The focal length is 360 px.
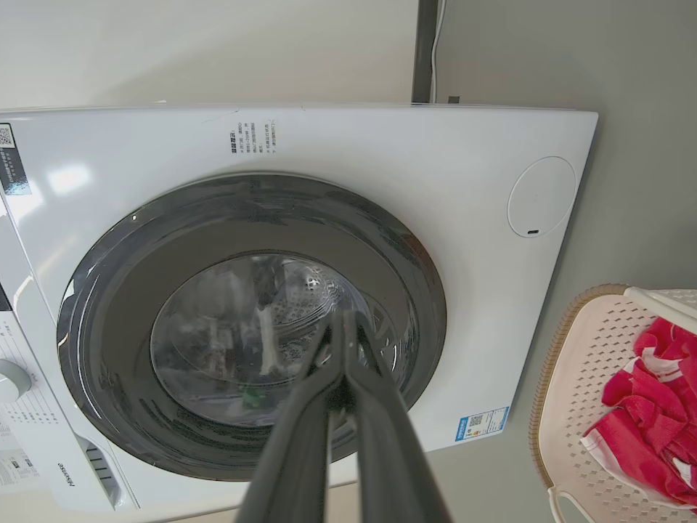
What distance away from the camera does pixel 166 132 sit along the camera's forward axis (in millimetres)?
371

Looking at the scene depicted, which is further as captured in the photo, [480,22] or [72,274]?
[480,22]

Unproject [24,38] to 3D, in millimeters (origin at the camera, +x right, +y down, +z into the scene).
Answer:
(-509, -352, 561)

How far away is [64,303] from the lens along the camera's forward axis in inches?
14.13

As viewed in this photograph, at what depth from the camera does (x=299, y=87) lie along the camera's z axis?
2.142 feet

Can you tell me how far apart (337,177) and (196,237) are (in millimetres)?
168

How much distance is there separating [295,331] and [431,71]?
0.545 meters

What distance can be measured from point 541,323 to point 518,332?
53 millimetres

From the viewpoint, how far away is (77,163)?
0.352 meters

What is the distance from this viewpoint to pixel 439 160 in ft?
1.456

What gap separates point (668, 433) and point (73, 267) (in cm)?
64.1

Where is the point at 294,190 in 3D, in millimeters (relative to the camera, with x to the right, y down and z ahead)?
(-57, -73, 385)

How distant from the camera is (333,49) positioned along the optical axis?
0.652 m

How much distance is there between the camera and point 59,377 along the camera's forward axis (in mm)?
413

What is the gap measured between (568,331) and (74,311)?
0.520 m

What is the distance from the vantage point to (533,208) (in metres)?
0.491

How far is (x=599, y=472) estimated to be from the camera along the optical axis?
399 millimetres

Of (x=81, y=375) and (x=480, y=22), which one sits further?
(x=480, y=22)

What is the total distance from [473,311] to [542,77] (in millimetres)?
339

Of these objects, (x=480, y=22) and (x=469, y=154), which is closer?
(x=469, y=154)

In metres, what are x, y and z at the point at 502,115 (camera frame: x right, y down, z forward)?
(0.181, -0.171, 0.440)
